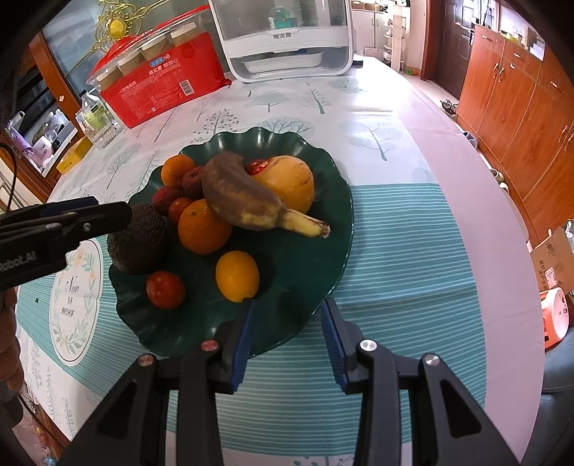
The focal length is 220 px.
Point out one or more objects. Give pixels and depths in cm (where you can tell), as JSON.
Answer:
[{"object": "small yellow citrus", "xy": [236, 275], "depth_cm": 14.1}, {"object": "brown banana", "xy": [244, 200], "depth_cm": 11.2}, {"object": "yellow pear", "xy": [290, 182], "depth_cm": 14.5}, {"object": "dark avocado", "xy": [140, 238], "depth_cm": 15.1}, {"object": "round placemat", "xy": [75, 300]}, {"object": "dark green scalloped plate", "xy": [337, 222], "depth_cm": 15.8}]

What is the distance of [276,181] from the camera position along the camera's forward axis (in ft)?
0.47

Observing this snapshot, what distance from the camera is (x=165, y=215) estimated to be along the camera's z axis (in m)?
0.20

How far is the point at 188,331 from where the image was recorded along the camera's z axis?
14.6 cm

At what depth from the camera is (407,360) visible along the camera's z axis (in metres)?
0.07

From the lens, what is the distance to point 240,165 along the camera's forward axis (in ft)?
0.50

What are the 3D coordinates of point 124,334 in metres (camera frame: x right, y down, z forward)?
(-0.167, 0.090, 0.165)

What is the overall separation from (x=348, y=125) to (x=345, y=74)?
0.737 feet

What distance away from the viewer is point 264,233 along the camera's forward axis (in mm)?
179

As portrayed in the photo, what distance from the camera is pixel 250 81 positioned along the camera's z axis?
360mm

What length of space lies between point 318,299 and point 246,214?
0.07 metres

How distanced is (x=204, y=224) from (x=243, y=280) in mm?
52

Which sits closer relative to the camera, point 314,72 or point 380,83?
point 380,83

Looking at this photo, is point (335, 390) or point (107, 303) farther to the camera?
point (107, 303)

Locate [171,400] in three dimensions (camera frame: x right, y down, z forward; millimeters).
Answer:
(-99, 131, 133)

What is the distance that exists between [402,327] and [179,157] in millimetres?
262

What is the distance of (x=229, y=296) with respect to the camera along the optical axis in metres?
0.14

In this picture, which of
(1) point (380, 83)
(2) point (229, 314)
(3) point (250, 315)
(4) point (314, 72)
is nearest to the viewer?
(3) point (250, 315)
